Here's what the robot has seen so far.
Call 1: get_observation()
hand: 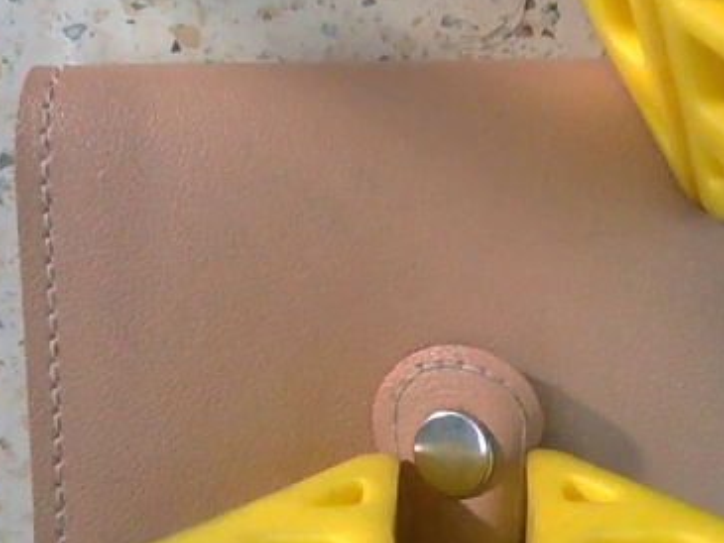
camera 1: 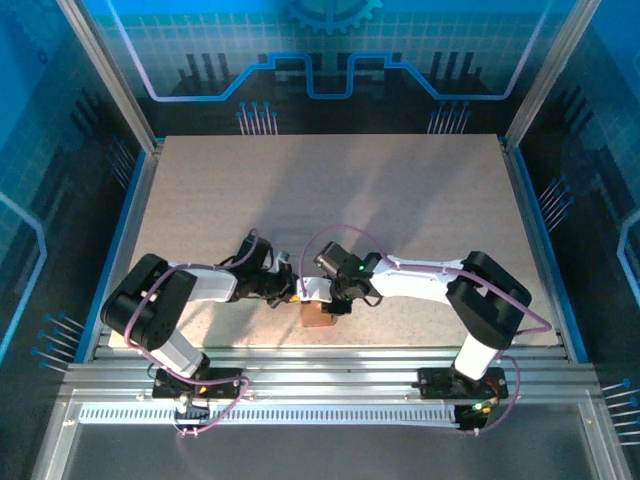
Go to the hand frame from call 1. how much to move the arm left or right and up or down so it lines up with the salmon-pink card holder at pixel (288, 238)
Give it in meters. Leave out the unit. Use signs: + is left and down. [0.021, -0.026]
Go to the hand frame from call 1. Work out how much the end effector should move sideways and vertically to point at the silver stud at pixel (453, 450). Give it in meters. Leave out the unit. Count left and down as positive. [0.001, -0.008]
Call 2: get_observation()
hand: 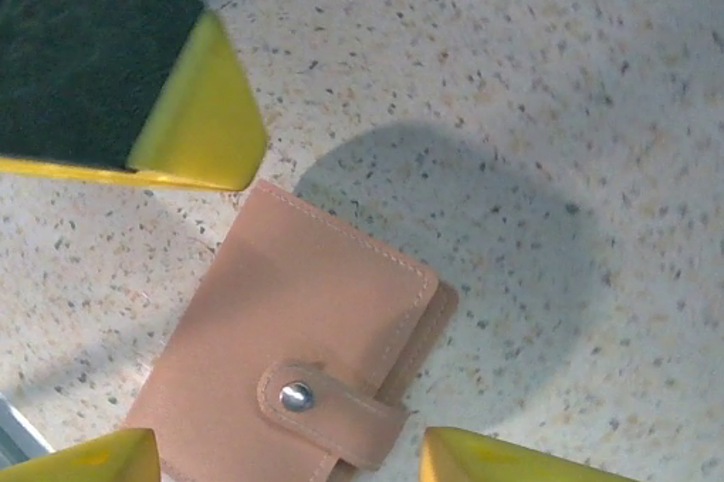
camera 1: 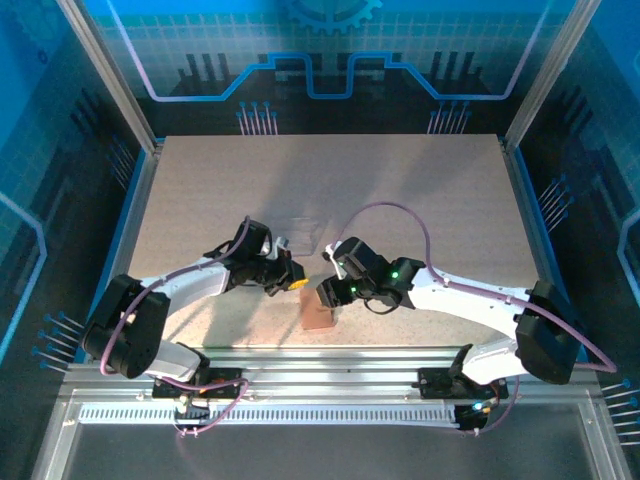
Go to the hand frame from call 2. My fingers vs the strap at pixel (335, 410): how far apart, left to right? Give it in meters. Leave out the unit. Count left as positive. -0.015
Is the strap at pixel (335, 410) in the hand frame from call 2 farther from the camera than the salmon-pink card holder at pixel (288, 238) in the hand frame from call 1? Yep
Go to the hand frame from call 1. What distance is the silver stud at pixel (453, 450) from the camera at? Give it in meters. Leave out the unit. 0.089
